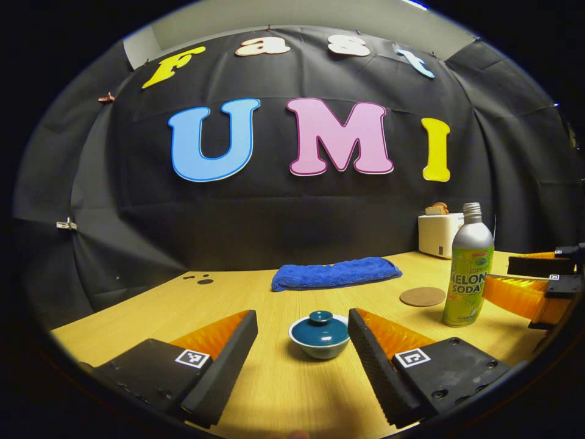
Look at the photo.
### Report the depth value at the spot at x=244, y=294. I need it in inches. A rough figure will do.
18 inches

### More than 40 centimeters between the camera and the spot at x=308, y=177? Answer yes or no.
yes

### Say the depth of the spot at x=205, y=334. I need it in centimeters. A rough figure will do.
10 centimeters

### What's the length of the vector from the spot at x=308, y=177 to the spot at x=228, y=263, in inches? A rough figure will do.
18 inches

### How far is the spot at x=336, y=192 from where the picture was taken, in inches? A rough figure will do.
26 inches

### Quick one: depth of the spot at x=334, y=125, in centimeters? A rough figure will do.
63 centimeters

